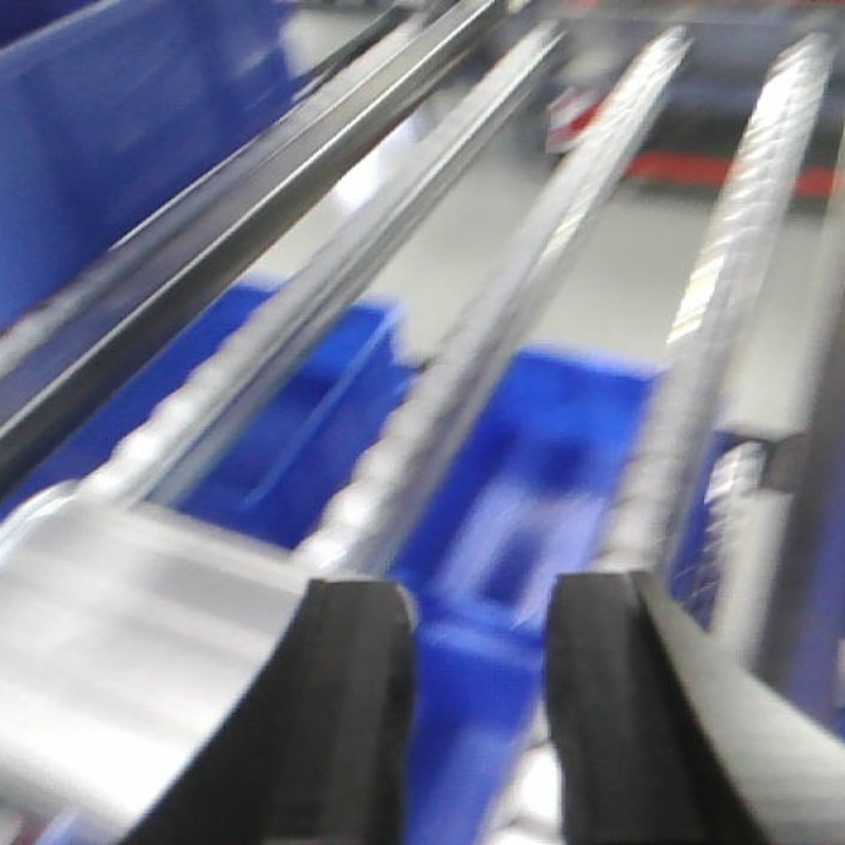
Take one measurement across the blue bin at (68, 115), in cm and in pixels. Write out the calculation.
Physical span ≈ 16.2 cm
Edge pixels: (14, 43), (144, 216)
Span in the image = √((144 - 14)² + (216 - 43)²) = 216 px
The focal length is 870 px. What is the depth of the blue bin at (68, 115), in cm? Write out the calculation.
Depth = focal length × physical span / span in the image = 870 × 16.2 / 216 = 65.2 cm
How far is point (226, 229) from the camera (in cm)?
66.6
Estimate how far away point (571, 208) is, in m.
0.719
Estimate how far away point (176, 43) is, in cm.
71.3
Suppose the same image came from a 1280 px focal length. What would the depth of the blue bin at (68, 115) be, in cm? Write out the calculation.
Depth = focal length × physical span / span in the image = 1280 × 16.2 / 216 = 96.0 cm
